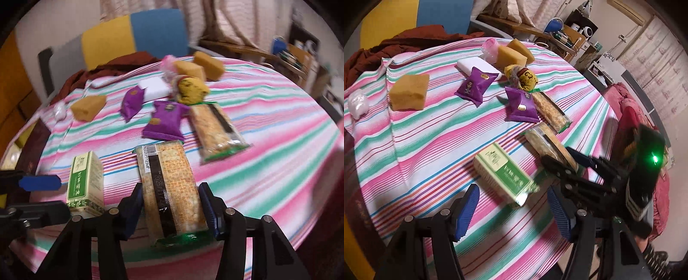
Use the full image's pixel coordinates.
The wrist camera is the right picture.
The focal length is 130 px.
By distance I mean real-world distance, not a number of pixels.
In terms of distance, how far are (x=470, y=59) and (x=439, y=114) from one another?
16.4 centimetres

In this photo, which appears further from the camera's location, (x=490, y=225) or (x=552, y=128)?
(x=552, y=128)

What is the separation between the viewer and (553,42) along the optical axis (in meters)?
1.17

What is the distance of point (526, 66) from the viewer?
0.33 metres

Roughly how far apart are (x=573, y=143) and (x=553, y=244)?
0.605 ft

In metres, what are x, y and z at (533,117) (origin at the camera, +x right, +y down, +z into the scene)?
(0.035, -0.056, 0.216)

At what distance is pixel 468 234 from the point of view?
0.11 m

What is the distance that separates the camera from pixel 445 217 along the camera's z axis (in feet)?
0.23

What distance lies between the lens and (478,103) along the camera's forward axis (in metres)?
0.20

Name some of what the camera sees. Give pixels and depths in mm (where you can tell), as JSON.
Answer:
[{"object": "pink plastic cup", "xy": [490, 49], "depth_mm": 239}, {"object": "green-and-white carton", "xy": [503, 174], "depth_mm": 129}, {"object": "white block", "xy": [477, 65]}, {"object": "rust-brown cloth", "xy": [408, 41]}]

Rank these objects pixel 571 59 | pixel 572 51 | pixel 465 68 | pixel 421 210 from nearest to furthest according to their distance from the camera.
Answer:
pixel 421 210, pixel 465 68, pixel 572 51, pixel 571 59

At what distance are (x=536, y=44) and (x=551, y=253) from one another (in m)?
1.17

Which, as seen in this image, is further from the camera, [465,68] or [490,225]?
[465,68]

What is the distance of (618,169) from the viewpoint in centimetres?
14.9

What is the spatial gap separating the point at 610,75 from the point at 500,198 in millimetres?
2885

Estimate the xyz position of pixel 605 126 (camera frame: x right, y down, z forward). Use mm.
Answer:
(303, -80, 350)

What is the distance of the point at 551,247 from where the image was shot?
0.14m

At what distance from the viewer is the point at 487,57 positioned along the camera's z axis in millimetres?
255
